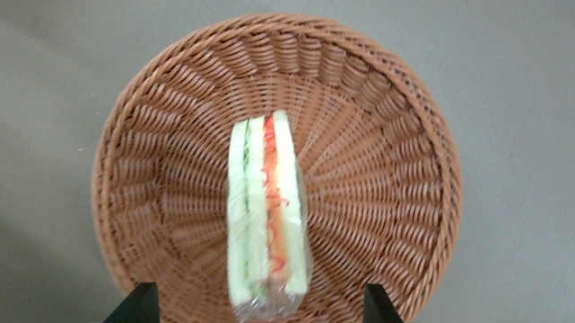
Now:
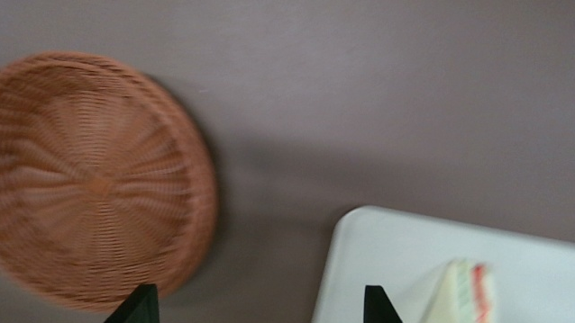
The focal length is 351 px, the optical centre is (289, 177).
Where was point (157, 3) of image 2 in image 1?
[448, 21]
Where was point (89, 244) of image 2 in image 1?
[217, 260]
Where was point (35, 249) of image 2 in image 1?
[150, 242]
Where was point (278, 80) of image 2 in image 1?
[535, 166]
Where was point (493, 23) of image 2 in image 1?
out of view
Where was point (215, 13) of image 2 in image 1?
[506, 64]
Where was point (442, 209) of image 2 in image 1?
out of view
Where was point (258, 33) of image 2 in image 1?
[540, 106]
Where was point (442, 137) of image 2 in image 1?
out of view
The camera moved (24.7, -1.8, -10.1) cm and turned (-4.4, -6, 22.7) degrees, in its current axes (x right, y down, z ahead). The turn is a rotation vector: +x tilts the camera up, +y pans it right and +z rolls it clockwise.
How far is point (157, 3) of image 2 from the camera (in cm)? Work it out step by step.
Match in image 1: (448, 21)
Lens distortion: small
Without the rotation = (448, 21) rotated by (4.4, 6, -22.7) degrees = (415, -83)
Shift in x = 415 - 157 = 258 px
Pixels from centre = 415 - 289 = 126 px
Depth = (focal length × move right - pixels from centre × move ahead) / shift = (351 × 24.7 - 126 × (-10.1)) / 258 = (8669.7 - (-1272.6)) / 258 = 9942.3 / 258 = 38.5 cm
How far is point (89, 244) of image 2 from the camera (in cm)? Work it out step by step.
Match in image 1: (217, 260)
Lens distortion: small
Without the rotation = (217, 260) rotated by (4.4, 6, -22.7) degrees = (286, 245)
Shift in x = 286 - 89 = 197 px
Pixels from centre = 286 - 289 = -3 px
Depth = (focal length × move right - pixels from centre × move ahead) / shift = (351 × 24.7 - (-3) × (-10.1)) / 197 = (8669.7 - 30.3) / 197 = 8639.4 / 197 = 43.9 cm
